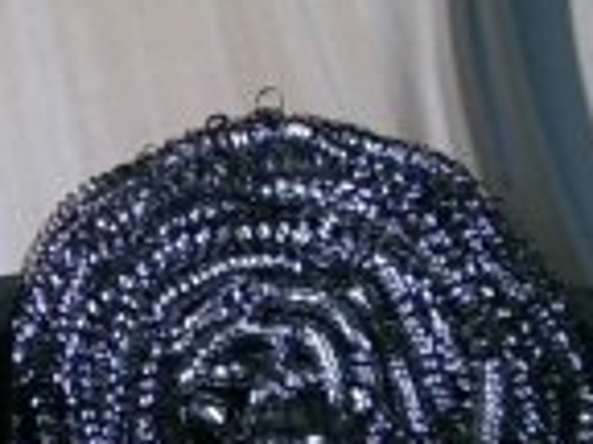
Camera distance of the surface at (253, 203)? Depth: 8.2cm.
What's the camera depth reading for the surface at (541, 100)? Somewhere near 20.8cm.
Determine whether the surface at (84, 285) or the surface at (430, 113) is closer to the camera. That would be the surface at (84, 285).
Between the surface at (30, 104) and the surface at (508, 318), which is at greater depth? I'd go with the surface at (30, 104).
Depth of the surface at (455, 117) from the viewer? Somewhere near 20.8cm.
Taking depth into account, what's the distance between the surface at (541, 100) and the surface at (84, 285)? Just about 15.0cm.
